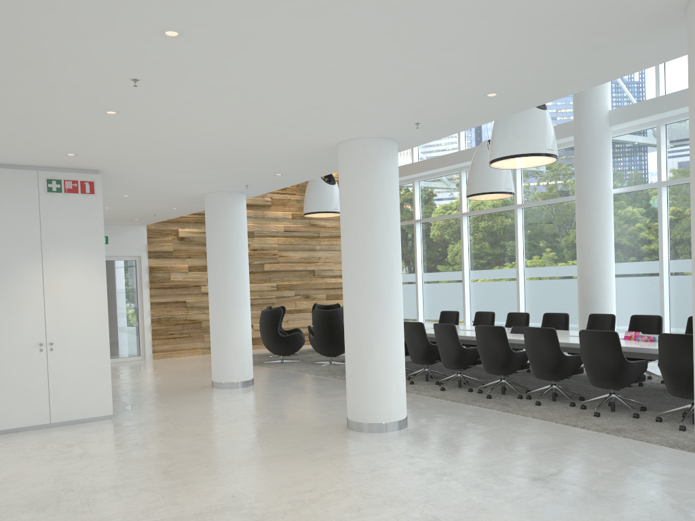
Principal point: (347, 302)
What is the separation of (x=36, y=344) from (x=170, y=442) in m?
2.21

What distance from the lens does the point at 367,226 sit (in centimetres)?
629

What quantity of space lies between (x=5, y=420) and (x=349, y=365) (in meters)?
4.03

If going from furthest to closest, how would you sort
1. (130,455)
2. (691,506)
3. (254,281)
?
(254,281) > (130,455) > (691,506)

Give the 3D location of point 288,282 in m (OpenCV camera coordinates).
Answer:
(-1.56, -0.52, 15.79)

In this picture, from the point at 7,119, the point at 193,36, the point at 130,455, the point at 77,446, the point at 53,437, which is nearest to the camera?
the point at 193,36

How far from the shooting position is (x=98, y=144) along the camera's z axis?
20.1ft

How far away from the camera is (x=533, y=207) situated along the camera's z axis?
43.0 ft

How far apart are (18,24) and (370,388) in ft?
14.4

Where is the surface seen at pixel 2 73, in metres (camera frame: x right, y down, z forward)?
(-2.35, -1.56, 4.10)

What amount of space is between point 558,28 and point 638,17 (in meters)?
0.45

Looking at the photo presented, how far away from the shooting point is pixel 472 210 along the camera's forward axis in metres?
14.5

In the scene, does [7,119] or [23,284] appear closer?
[7,119]

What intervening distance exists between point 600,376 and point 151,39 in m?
5.60

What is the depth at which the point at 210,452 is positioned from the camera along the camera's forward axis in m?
5.84

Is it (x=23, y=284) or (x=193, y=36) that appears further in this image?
(x=23, y=284)

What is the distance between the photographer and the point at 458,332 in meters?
9.63

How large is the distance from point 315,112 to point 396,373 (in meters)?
2.80

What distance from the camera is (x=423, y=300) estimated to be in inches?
626

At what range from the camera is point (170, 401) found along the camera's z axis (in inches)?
339

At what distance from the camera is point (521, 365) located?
7.89 m

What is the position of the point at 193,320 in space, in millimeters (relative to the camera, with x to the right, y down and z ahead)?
(-3685, 440, 14428)

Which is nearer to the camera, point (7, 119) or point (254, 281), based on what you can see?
point (7, 119)
